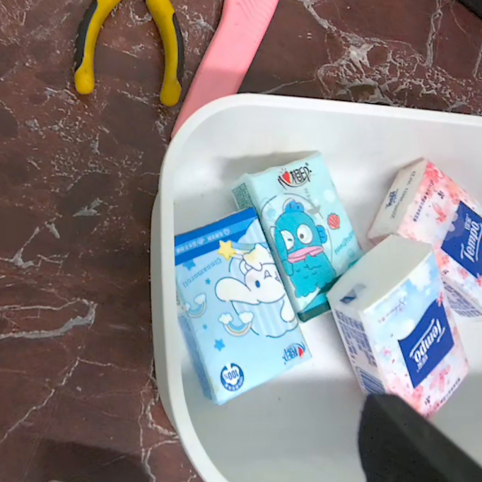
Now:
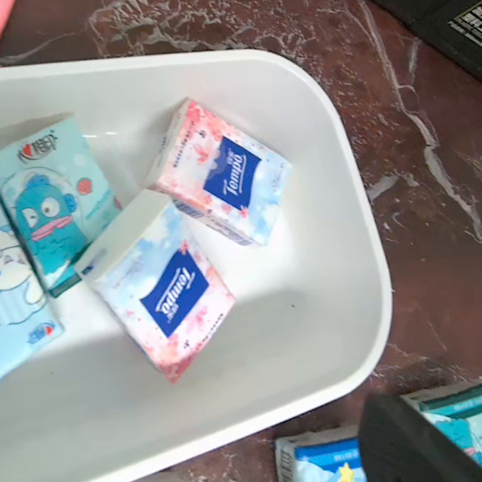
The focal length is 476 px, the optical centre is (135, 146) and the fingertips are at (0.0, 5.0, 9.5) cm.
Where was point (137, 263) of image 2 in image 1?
[402, 303]
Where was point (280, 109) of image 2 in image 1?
out of view
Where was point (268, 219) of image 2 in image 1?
out of view
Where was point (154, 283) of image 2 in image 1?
[412, 327]
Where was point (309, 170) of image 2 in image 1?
out of view
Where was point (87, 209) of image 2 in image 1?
[335, 243]
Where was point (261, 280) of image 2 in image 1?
out of view
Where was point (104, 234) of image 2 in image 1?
[354, 270]
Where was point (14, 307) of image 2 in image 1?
[271, 321]
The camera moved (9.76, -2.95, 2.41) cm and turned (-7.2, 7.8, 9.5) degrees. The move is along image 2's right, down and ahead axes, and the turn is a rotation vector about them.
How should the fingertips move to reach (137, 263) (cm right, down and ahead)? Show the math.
Match in image 1: (402, 303)
Lens distortion: small
Corrected for the turn = (402, 303) rotated by (7.2, -7.8, -9.5) degrees = (332, 195)
Disparity in x = 332 - 137 = 195 px
Pixels from centre = 332 - 135 = 197 px
Depth = (focal length · move right - pixels from centre · move ahead) / disparity = (476 · 9.76 - 197 · 2.41) / 195 = (4645.76 - 474.77) / 195 = 4170.99 / 195 = 21.4 cm
Right of the camera ≈ 0.1 cm
Down from the camera ≈ 4.9 cm
Offset = (right, down, depth) - fingertips = (0.1, 4.9, 21.4) - (0.0, 5.0, 9.5) = (0.1, -0.1, 11.9) cm
Between the fingers? no
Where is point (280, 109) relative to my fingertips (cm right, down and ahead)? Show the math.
Match in image 1: out of view, so can't triangulate
Estimated depth ≈ 28.0 cm
Right of the camera ≈ 8.5 cm
Down from the camera ≈ -2.0 cm
Offset = (right, down, depth) - fingertips = (8.5, -2.0, 28.0) - (0.0, 5.0, 9.5) = (8.5, -7.0, 18.5) cm
Between the fingers? no
